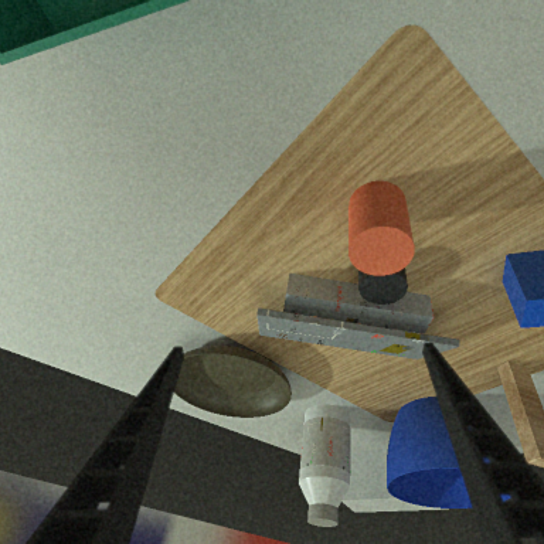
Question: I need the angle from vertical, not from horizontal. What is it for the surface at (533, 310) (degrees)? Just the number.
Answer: 89

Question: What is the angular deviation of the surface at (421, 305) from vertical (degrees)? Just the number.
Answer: 0

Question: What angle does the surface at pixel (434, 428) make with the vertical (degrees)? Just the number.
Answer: 11

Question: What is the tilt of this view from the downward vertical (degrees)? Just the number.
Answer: 45

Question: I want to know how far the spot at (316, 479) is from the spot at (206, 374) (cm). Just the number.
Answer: 15.7

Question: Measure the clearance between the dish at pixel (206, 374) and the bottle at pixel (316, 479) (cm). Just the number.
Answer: 4.5

